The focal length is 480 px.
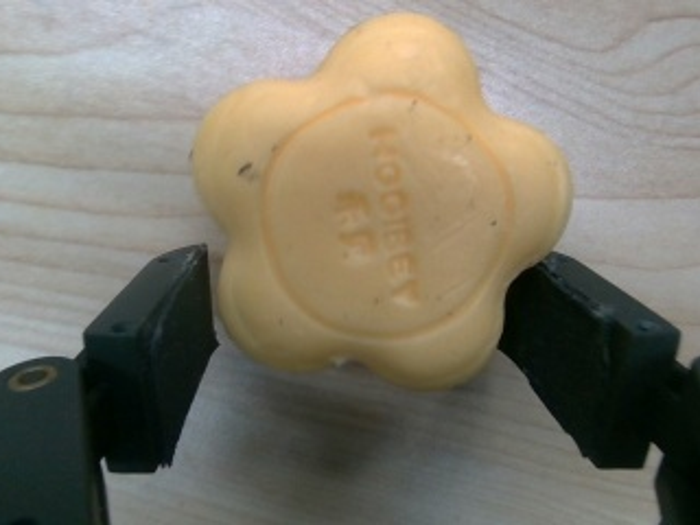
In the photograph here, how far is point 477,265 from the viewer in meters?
0.067

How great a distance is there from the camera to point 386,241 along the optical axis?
65 millimetres

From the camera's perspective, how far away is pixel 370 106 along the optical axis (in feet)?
0.202

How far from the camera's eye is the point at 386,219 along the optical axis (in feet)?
0.212

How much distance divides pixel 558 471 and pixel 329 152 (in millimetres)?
106

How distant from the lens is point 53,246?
106 mm

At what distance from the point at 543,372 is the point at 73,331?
4.00 inches

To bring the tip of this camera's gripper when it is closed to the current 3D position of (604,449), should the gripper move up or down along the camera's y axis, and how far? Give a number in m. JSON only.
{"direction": "down", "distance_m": 0.021}

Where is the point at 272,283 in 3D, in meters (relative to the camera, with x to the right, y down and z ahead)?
(-0.011, 0.003, 0.067)

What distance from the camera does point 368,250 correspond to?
0.216 feet

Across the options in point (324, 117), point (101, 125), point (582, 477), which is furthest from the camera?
point (582, 477)

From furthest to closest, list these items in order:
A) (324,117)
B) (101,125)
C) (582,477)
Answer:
(582,477) → (101,125) → (324,117)

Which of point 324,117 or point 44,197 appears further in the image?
point 44,197

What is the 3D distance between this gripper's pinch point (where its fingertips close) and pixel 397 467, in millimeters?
46

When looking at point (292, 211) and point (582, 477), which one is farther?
point (582, 477)

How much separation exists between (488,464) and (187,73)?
117 mm

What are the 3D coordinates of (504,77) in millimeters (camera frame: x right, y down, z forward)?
(34, -41, 107)

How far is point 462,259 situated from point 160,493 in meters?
0.099

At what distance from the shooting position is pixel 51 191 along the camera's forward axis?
0.104 metres

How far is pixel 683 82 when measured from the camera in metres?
0.109

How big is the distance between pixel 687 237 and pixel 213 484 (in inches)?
5.09

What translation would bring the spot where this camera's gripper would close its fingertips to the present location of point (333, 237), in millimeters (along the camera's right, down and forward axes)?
(-7, -10, -47)

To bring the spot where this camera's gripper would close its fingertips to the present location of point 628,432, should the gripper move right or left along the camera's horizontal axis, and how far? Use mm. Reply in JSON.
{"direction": "right", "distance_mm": 36}

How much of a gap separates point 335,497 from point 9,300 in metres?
0.091

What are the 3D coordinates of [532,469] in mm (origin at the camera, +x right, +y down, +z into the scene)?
(46, 52, 121)

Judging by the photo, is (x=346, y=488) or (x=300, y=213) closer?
(x=300, y=213)

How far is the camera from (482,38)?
0.346 ft
